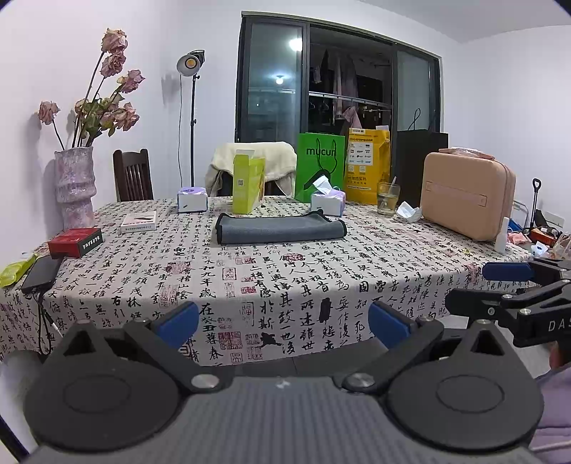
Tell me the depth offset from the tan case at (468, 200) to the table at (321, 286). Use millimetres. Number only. -221
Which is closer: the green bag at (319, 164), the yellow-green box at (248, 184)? yellow-green box
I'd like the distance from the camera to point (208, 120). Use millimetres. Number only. 2032
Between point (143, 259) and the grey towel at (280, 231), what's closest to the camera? point (143, 259)
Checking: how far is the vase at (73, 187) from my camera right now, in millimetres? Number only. 545
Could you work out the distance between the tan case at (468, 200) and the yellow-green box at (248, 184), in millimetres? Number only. 649
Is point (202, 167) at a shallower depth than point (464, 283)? no
